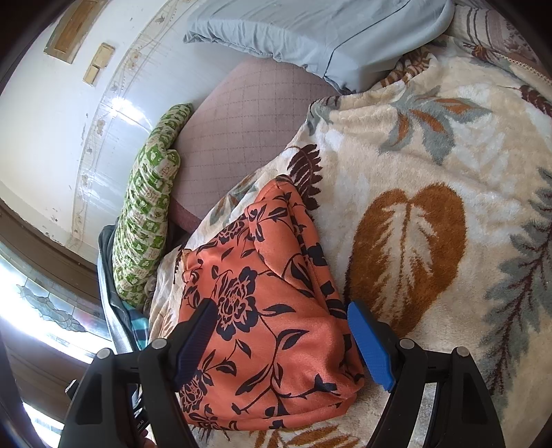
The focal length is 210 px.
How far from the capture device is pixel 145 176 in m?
0.388

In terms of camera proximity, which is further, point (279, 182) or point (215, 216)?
point (215, 216)

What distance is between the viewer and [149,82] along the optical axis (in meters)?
0.462

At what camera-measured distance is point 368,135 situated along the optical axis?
22.3 centimetres

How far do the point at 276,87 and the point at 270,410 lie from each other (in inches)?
18.70

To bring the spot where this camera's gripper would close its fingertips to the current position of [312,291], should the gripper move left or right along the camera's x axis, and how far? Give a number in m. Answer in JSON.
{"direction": "right", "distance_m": 0.024}

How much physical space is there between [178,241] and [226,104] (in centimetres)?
40.2

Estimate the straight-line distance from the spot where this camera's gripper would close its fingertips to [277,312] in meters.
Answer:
0.024

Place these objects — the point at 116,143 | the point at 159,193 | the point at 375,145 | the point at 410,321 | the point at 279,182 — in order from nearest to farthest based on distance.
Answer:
the point at 410,321 → the point at 375,145 → the point at 279,182 → the point at 159,193 → the point at 116,143

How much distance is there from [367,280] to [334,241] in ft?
0.189

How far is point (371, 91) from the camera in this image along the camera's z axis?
226mm

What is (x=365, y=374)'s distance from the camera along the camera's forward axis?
0.126 meters

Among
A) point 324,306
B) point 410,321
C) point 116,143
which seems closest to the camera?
point 410,321

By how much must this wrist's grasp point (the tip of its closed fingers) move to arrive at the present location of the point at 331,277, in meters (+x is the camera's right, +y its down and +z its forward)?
(0.041, -0.007, 0.042)

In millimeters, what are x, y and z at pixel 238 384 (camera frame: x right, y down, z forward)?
(-34, 115, 141)

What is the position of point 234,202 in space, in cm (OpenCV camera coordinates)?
(-9.1, -8.0, 41.4)

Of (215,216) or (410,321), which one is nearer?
(410,321)

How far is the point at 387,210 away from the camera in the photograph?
7.02 inches

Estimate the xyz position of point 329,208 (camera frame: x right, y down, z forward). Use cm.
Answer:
(5.6, -3.8, 23.2)

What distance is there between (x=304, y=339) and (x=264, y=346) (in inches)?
1.71

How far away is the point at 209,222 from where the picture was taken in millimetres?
453

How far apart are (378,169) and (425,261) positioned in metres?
0.114

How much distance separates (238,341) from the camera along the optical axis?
0.175m

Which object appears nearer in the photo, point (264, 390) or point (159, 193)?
point (264, 390)

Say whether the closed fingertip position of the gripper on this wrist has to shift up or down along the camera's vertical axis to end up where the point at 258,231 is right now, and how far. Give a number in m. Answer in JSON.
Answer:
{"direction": "up", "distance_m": 0.047}

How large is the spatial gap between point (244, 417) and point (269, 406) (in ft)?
0.125

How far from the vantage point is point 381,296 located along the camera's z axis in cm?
15.1
